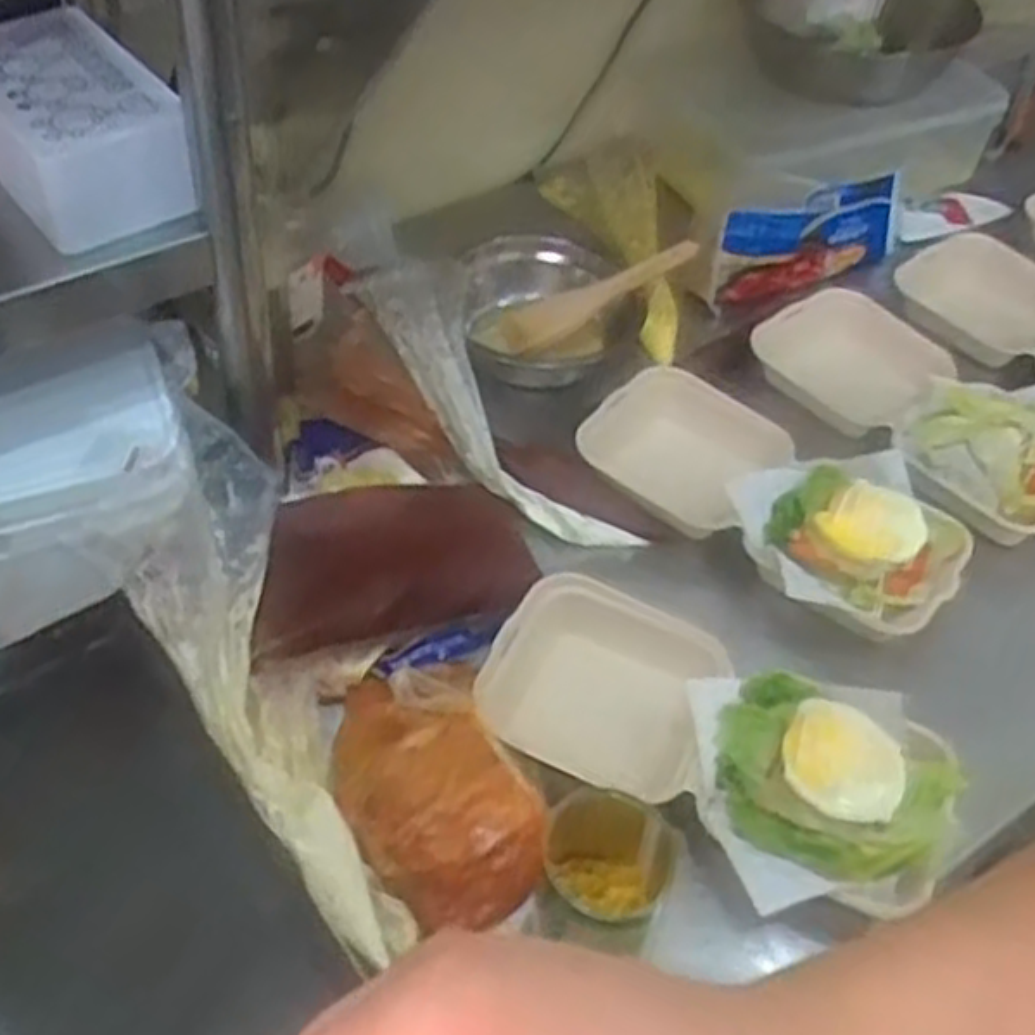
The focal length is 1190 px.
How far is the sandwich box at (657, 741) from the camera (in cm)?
78.1
